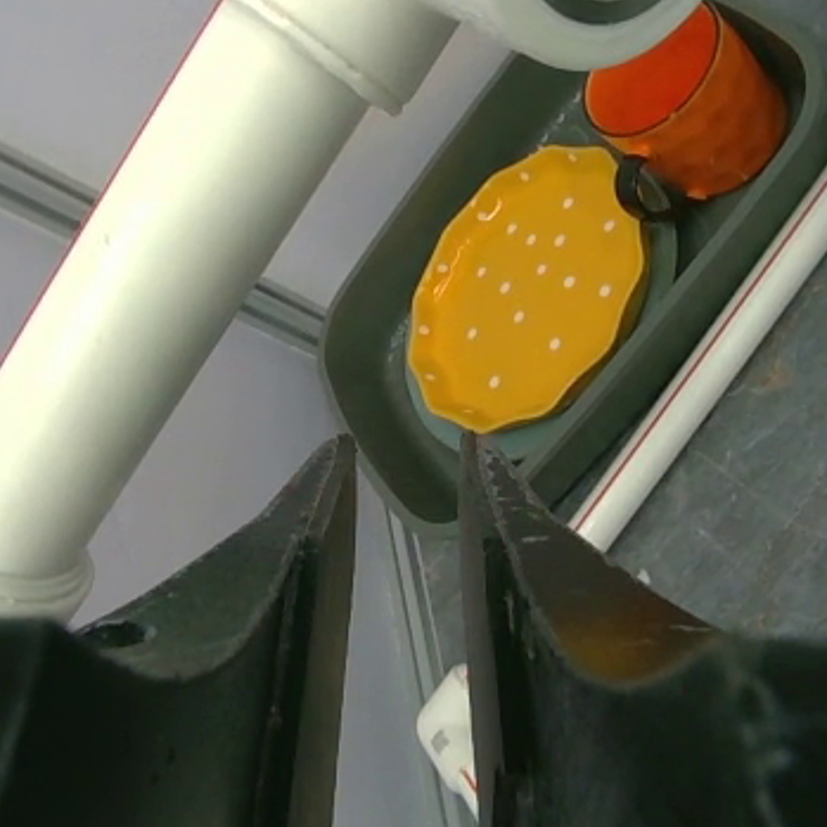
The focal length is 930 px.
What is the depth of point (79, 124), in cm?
62.6
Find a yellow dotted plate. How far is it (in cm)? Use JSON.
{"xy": [531, 287], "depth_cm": 59.3}
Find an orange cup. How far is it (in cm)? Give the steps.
Pixel: (695, 107)
Edges: (634, 153), (757, 61)
Apparent size = √((757 − 634)² + (153 − 61)²) = 154 px
Actual size ≈ 8.1 cm
Distance = focal length × actual size ÷ apparent size = 930 × 8.1 ÷ 154 = 48.9 cm
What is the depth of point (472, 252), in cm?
64.8
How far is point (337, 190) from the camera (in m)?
0.715
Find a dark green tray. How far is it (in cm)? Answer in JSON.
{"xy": [527, 110], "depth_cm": 65.3}
